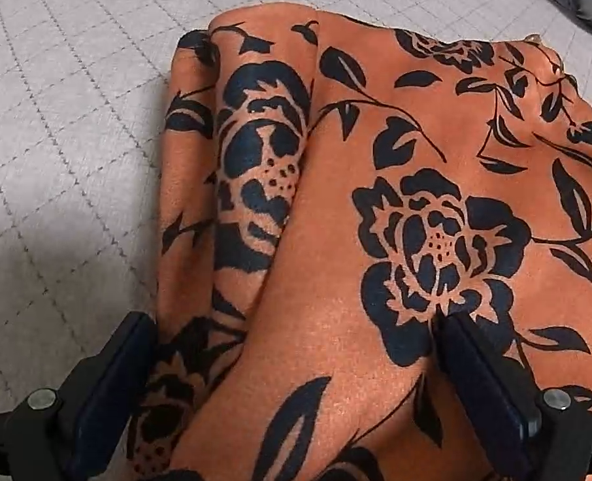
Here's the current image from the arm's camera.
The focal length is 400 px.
point (490, 137) z-depth: 139 millimeters
estimated 3D distance, point (146, 353) to point (490, 137): 140 millimeters
farther item, point (293, 36) vs point (146, 353): point (293, 36)
measured depth of point (236, 76): 113 millimeters
depth reading for point (501, 240): 120 millimeters
straight-line distance point (32, 380) to point (501, 240): 168 millimeters
